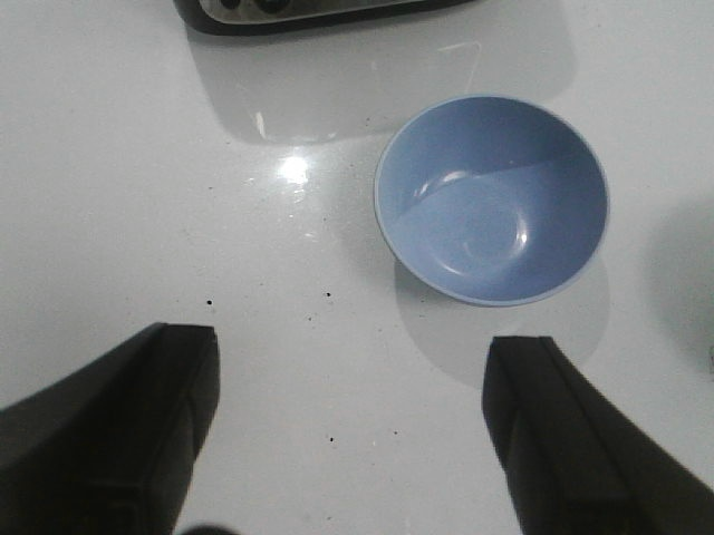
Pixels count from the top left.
Q: How wide is the blue bowl at pixel (492,190), so I know how far to open the claw?
A: 0.29 meters B: 0.63 meters C: 0.06 meters D: 0.13 meters
A: D
Q: How far from the camera would you say the blue bowl at pixel (492,190) is?
A: 0.76 meters B: 0.37 meters
A: B
